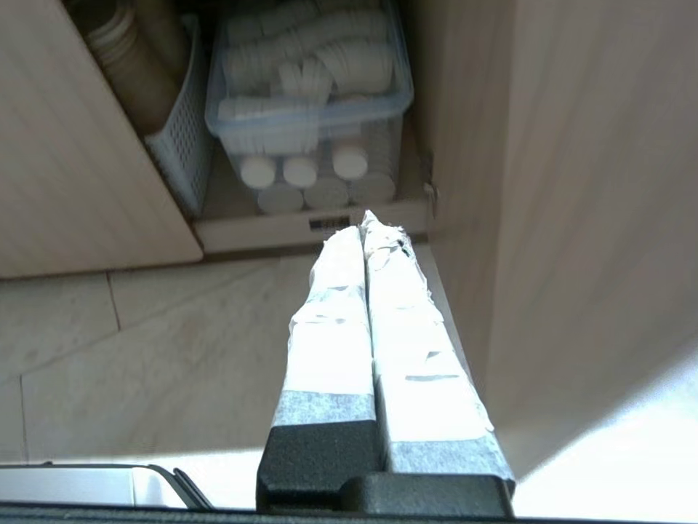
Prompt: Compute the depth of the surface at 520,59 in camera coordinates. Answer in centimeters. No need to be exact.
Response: roughly 35 cm

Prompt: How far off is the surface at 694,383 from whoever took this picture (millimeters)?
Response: roughly 717 mm

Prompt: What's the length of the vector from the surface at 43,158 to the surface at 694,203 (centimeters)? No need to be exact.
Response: roughly 72 cm

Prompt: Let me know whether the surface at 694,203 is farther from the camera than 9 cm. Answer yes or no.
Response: yes

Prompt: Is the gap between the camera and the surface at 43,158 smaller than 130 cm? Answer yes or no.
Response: yes

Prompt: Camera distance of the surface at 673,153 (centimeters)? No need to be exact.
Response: roughly 23 cm

